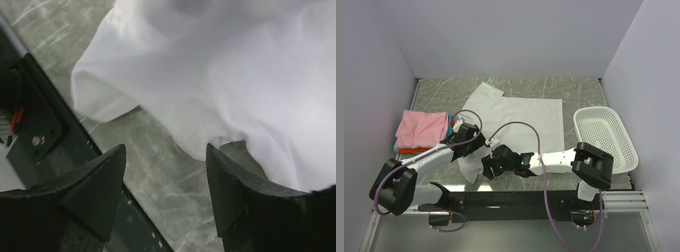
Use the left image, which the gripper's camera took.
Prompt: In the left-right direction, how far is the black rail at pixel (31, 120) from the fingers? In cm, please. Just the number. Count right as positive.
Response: -16.9

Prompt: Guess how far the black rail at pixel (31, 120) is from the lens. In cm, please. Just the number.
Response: 25.3

